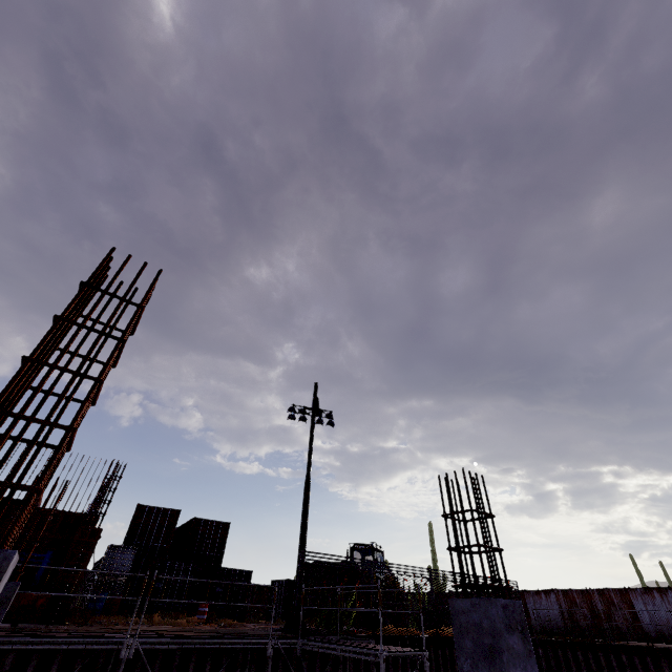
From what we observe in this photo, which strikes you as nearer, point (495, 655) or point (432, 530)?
point (495, 655)

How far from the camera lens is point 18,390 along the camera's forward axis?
2.53 meters

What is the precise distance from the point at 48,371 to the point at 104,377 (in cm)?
49

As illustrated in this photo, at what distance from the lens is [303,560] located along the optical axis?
14.7 m

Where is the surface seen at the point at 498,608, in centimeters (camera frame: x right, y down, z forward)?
(183, 307, 379)

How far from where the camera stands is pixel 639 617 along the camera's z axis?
57.7 ft

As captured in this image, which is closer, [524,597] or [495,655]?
[495,655]

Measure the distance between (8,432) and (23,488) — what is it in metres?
0.39

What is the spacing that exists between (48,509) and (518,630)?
16981mm

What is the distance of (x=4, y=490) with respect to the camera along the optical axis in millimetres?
2027

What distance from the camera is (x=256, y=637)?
1013 centimetres

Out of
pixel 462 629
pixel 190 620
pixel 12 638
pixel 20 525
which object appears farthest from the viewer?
pixel 190 620

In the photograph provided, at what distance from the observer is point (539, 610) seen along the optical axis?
2114 centimetres

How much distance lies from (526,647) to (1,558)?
16.2 ft

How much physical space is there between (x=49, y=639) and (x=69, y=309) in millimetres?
9657

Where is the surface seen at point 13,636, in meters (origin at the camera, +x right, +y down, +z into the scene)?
(-7.16, 6.67, 7.45)

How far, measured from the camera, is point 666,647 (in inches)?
622

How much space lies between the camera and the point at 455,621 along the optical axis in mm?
4016

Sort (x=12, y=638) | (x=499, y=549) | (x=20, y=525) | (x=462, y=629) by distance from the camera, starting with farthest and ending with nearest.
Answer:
1. (x=12, y=638)
2. (x=499, y=549)
3. (x=462, y=629)
4. (x=20, y=525)

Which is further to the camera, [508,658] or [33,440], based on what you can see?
[508,658]

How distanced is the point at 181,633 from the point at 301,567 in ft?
18.8

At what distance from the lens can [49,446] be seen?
2613 millimetres

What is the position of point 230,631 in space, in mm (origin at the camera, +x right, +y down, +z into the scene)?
(-3555, 9958, 11320)
